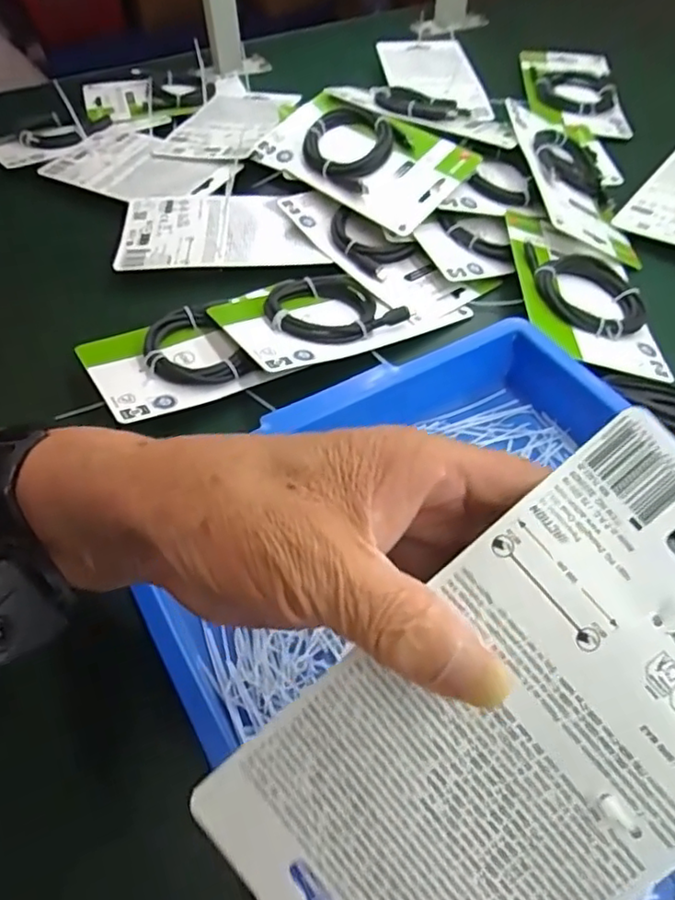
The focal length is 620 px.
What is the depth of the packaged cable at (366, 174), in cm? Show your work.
Edges: (288, 116), (444, 200)
Actual size ≈ 15.3 cm
Size in pixels = sqrt((444 - 288)^2 + (200 - 116)^2) = 177 px
Depth = focal length * actual size / size in pixels = 620 * 15.3 / 177 = 53.6 cm
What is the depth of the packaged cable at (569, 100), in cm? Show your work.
Edges: (520, 53), (632, 136)
Actual size ≈ 15.2 cm
Size in pixels = sqrt((632 - 520)^2 + (136 - 53)^2) = 139 px
Depth = focal length * actual size / size in pixels = 620 * 15.2 / 139 = 67.8 cm
